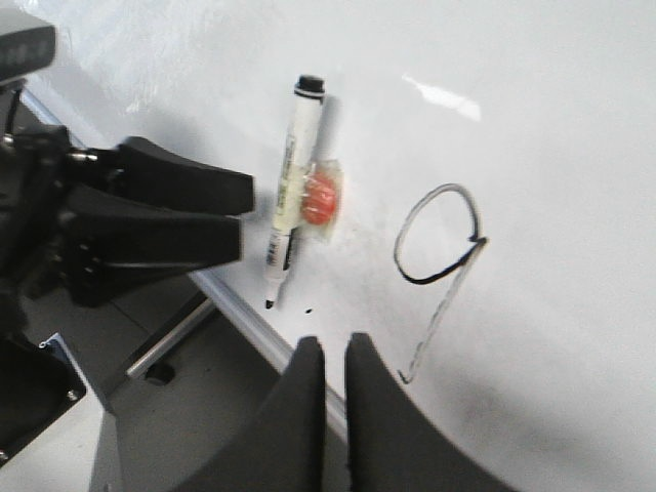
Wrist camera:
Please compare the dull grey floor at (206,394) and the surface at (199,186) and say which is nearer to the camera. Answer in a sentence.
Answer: The surface at (199,186) is nearer the lens.
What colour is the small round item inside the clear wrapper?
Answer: The small round item is red.
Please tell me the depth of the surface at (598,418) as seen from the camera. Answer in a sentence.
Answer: Its depth is about 19.9 cm.
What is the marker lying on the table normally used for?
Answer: It is normally used for writing or drawing.
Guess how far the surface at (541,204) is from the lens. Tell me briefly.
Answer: Around 20.2 cm.
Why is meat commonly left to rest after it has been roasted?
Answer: Resting helps the meat to retain its juices when it is carved.
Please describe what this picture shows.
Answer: The picture shows a capped marker, a small round item in a clear wrapper and a thin looped cord on a table, with dark gripper parts at the left and bottom of the view.
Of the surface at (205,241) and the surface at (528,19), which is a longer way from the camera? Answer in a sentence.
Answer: That would be the surface at (205,241).
